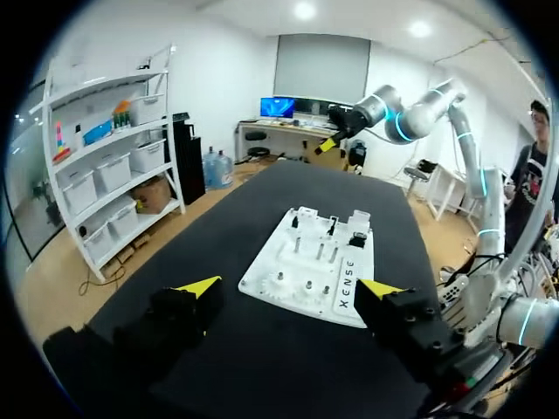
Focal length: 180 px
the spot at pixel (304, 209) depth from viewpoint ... 1.7 ft
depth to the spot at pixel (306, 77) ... 8.8 ft
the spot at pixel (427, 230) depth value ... 6.0 ft
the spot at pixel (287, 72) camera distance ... 9.0 ft
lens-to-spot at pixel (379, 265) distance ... 1.3 ft
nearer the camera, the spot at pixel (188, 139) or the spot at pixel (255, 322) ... The spot at pixel (255, 322)
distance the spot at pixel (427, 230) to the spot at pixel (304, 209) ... 7.1 ft
